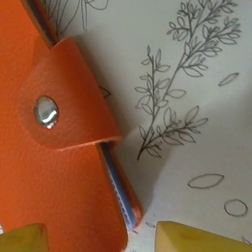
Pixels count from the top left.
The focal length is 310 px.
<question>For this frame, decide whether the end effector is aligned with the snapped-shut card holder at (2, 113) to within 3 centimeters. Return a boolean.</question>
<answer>false</answer>
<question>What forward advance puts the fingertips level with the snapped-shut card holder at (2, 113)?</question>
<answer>3 centimeters</answer>
